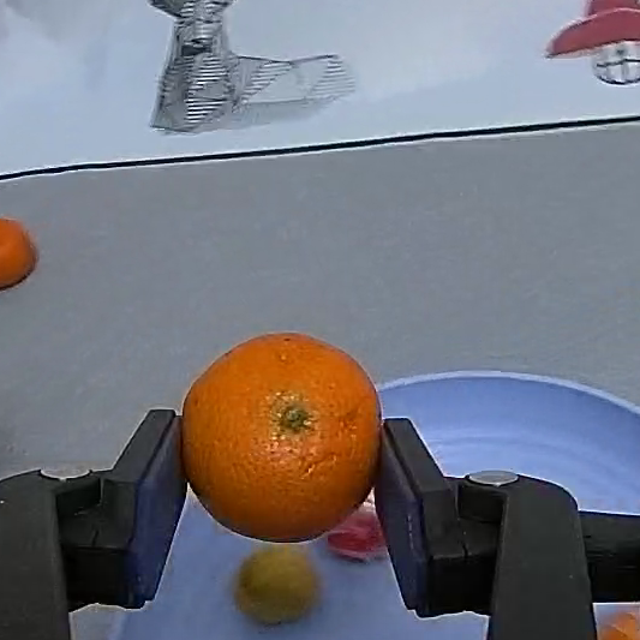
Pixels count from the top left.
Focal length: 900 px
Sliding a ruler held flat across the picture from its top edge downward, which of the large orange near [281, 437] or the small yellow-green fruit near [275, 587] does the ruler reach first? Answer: the large orange
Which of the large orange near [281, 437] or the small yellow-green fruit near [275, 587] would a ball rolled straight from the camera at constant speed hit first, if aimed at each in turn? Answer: the large orange
